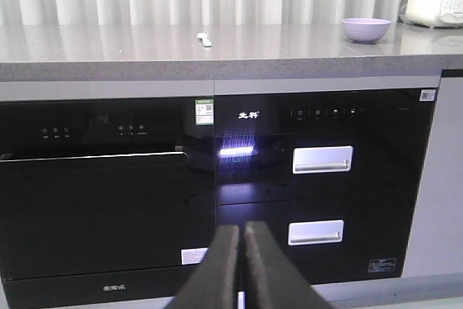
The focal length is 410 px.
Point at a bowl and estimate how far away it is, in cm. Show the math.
Location: (366, 30)
Edge pixels: (344, 30), (386, 30)
Apparent size = 386 − 344 = 42 px
True size ≈ 11.4 cm
Depth = focal length × true size / apparent size = 410 × 11.4 / 42 = 111.3 cm
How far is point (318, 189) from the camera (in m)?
1.13
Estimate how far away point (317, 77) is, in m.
1.00
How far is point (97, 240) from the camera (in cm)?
110.4
